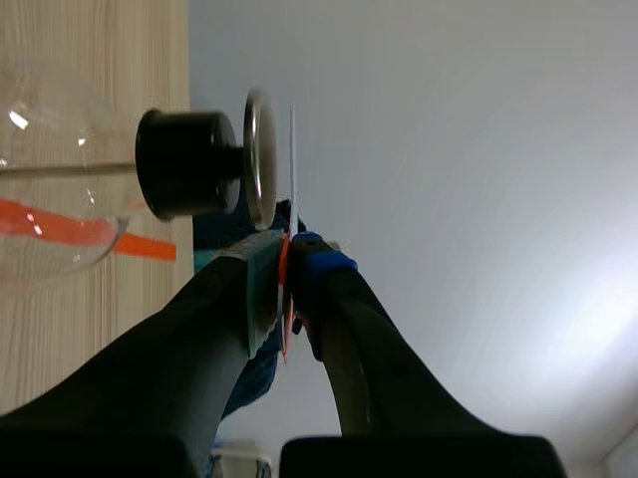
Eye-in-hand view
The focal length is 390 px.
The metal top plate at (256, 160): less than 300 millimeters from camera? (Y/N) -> Y
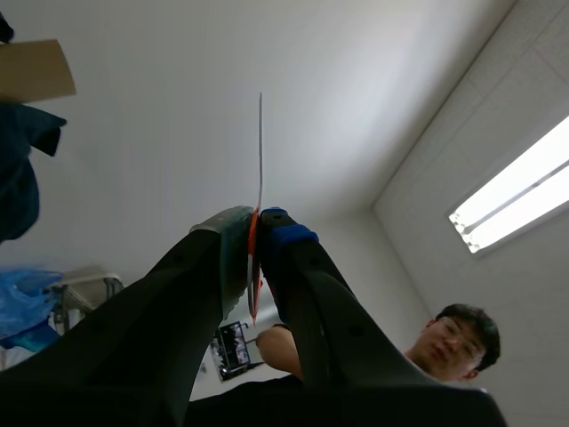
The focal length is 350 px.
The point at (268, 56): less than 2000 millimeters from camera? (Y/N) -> Y
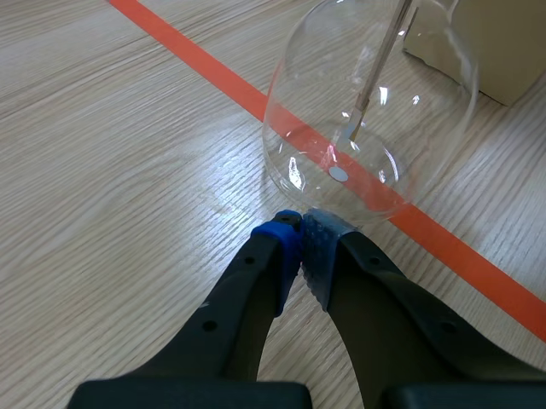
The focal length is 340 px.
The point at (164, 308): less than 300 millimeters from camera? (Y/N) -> Y
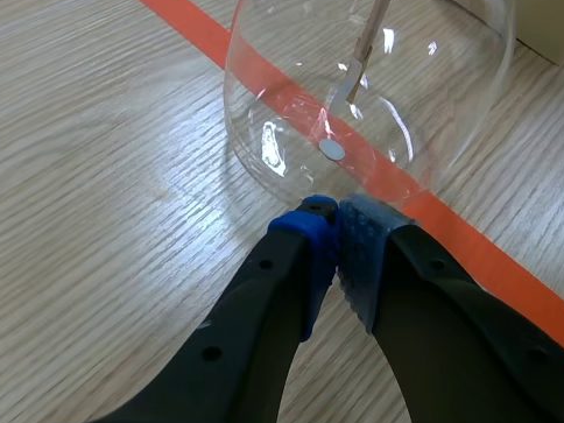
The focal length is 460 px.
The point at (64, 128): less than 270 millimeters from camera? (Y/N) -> Y
